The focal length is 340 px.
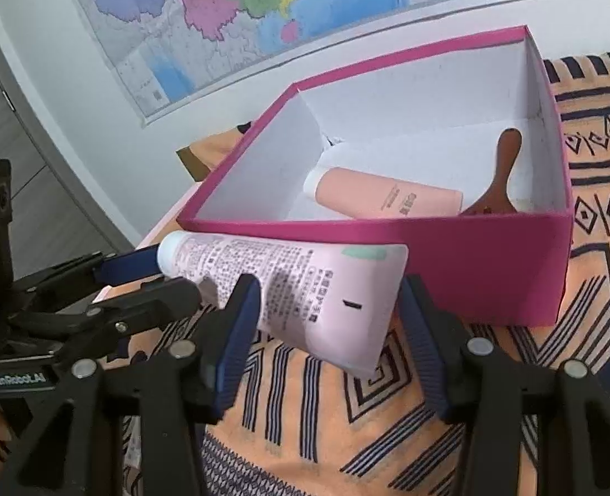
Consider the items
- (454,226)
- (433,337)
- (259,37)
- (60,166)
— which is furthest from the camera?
(60,166)

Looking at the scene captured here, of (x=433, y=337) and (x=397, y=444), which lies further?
(x=397, y=444)

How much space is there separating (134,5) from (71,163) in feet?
3.238

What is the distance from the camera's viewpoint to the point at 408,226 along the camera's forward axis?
0.508 ft

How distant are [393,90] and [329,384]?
30.6cm

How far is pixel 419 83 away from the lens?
321mm

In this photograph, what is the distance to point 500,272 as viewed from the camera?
153mm

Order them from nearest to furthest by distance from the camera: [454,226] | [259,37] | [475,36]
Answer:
1. [454,226]
2. [475,36]
3. [259,37]

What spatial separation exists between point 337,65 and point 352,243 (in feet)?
1.051

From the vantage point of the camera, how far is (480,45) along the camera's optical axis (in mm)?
252

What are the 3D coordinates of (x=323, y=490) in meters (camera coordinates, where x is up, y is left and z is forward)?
(-0.153, -0.008, 0.175)

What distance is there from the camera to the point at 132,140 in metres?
0.839

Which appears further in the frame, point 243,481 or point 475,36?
point 475,36

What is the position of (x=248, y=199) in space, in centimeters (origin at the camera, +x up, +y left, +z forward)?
(5.0, 6.0, 35.4)

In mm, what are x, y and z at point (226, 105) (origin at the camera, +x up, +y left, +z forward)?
(249, 143, 560)

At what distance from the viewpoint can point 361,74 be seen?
13.56 inches

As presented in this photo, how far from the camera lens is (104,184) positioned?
1.247 metres

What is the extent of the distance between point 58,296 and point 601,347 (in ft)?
1.068

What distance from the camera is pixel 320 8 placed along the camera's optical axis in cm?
34.4

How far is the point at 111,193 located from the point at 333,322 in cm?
141.8

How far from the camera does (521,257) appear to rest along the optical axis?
13.7cm

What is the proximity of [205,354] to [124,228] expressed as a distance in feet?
5.093

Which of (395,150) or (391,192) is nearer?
(391,192)
